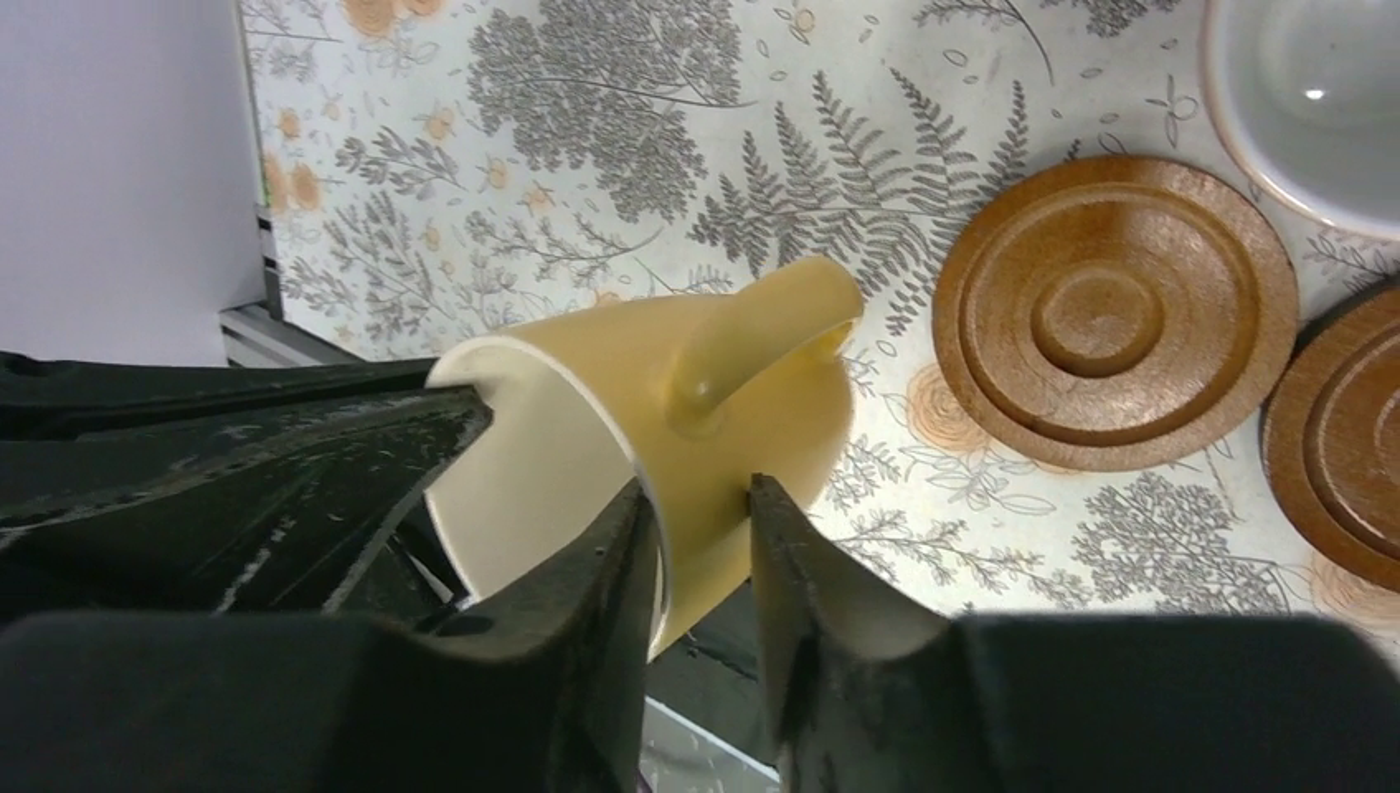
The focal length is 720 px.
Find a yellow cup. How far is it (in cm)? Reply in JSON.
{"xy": [682, 392], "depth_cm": 12.7}
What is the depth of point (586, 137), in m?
0.34
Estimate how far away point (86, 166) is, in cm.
46.8
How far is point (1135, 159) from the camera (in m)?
0.22
